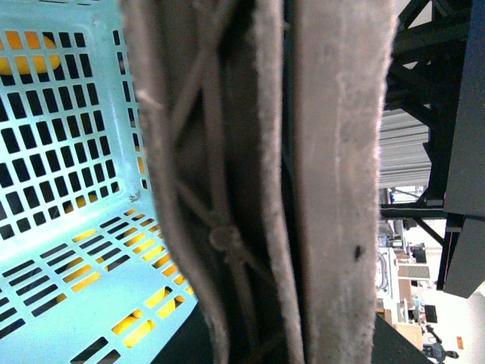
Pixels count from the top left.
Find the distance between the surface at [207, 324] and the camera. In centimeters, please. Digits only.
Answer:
6.3
